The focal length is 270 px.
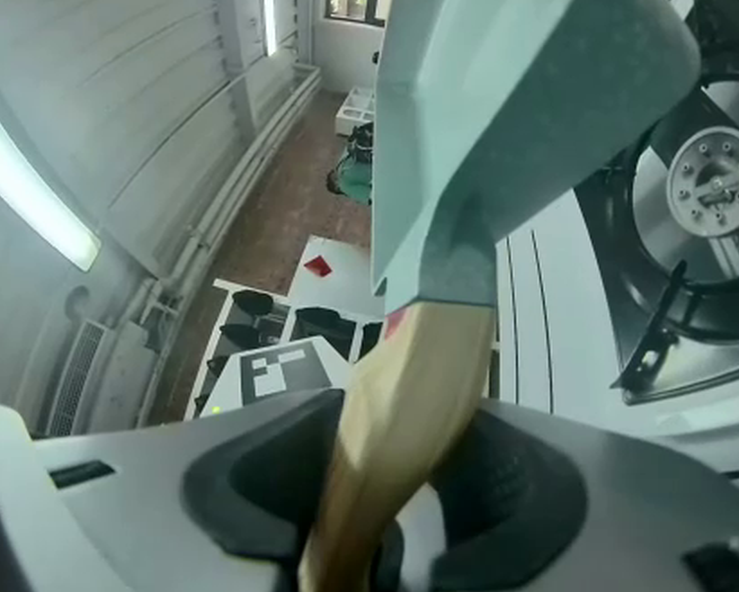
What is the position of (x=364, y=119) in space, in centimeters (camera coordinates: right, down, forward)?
(-9.0, -221.2, 299.2)

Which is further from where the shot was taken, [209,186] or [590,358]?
[209,186]

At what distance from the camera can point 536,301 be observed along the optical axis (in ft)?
1.216

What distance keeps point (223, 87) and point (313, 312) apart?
244.2 centimetres

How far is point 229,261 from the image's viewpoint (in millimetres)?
2453

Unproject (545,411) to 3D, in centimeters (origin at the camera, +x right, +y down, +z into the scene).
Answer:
(22.4, 15.5, 30.4)

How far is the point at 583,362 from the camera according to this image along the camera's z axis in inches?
10.21

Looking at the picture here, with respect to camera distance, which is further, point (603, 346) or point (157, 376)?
point (157, 376)

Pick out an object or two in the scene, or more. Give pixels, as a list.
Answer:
- burner (716, 191)
- pan (513, 38)
- handle (387, 448)

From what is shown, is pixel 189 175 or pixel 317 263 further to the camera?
pixel 189 175

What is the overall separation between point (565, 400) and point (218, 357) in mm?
1660

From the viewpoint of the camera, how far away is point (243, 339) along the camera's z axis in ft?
5.097

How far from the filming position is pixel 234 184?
238.9 centimetres

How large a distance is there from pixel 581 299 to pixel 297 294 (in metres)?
1.633

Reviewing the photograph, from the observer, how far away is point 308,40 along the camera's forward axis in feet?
9.644

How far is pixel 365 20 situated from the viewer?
9.029ft

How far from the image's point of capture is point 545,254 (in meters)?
0.363

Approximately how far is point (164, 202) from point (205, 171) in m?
0.640
